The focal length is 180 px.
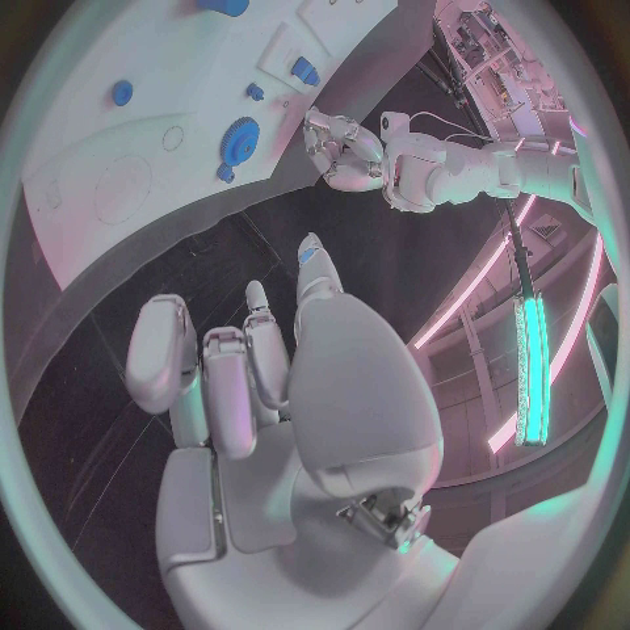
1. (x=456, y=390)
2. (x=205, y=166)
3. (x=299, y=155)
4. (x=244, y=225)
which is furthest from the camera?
(x=456, y=390)

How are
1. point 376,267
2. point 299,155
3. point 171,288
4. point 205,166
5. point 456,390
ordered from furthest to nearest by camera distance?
point 456,390 > point 376,267 > point 171,288 > point 299,155 > point 205,166

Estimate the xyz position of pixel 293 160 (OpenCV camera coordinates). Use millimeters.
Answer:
(-40, -316, 387)

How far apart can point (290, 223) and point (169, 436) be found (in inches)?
39.46

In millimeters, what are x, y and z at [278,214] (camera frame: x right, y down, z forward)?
(-172, -457, 937)

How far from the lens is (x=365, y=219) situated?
0.95 meters

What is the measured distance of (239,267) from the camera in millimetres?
789

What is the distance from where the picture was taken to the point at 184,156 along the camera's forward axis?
5.43 inches

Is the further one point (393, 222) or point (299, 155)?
point (393, 222)

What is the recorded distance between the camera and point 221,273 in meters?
0.72

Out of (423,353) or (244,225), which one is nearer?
(244,225)

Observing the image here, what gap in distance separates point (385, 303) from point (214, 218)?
1.11 meters

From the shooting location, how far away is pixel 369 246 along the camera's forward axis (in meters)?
1.01

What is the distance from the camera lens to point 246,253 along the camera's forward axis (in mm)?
820

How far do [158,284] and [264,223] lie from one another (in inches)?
23.91

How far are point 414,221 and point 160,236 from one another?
46.61 inches

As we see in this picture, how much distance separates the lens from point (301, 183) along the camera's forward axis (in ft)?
1.90

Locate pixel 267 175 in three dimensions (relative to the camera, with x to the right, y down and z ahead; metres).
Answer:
(-0.094, -0.250, 0.342)

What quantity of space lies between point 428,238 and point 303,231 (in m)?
0.80

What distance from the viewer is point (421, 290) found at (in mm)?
1088

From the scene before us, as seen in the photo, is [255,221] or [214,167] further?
[255,221]

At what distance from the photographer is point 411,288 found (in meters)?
1.09

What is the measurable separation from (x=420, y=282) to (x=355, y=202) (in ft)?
2.05
